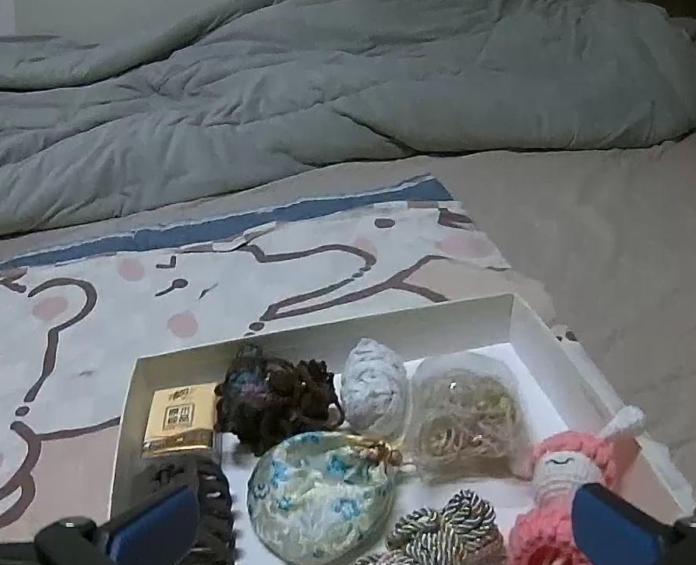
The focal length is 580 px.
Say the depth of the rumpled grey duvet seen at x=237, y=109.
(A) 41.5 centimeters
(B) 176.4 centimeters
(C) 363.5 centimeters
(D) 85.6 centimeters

(D)

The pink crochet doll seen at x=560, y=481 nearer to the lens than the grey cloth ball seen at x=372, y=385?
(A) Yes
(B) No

(A)

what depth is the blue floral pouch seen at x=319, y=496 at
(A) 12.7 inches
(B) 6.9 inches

(A)

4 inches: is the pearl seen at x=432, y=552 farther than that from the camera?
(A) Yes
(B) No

(A)

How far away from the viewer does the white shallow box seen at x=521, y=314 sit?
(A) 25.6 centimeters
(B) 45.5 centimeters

(B)

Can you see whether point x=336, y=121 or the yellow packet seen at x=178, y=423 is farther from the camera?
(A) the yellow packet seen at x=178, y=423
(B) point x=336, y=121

(B)

